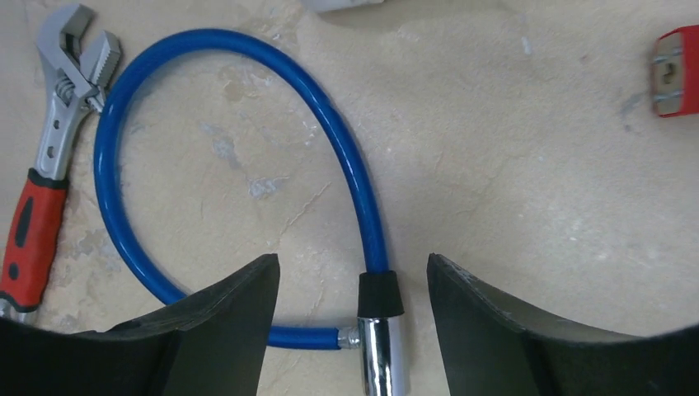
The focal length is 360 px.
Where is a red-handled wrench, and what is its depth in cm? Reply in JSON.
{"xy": [78, 72], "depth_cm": 24.0}
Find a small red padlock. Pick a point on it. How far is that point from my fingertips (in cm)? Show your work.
Where the fingertips would meet: at (351, 266), depth ≈ 14.8 cm
Small red padlock: at (676, 55), depth ≈ 14.0 cm
Forward = object depth - fingertip depth = 14.0 - 14.8 = -0.8 cm
Right of the fingertips ≈ 12.8 cm
Down from the fingertips ≈ -8.4 cm
Straight-line distance = √(forward² + right² + down²) = √((-0.8)² + 12.8² + (-8.4)²) = 15.3 cm
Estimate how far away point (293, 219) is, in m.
0.21
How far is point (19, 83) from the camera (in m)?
0.28
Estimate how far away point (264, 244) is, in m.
0.22
